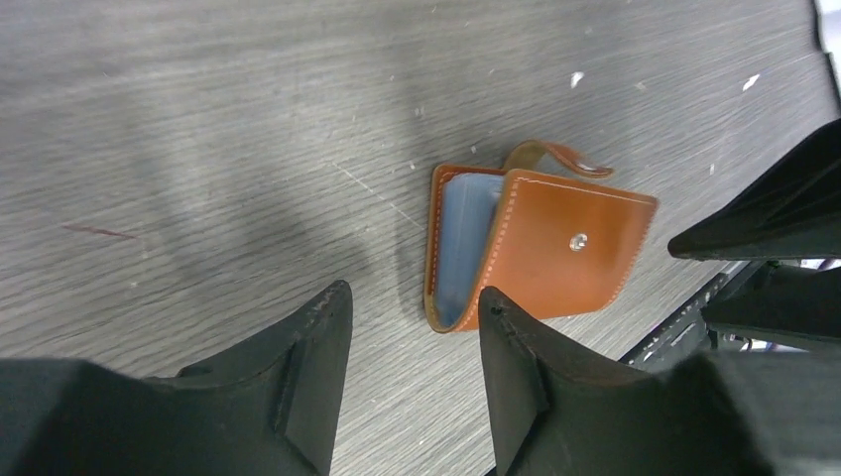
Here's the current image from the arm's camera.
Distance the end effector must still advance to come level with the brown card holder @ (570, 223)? 3.9 cm
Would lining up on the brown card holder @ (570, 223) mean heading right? yes
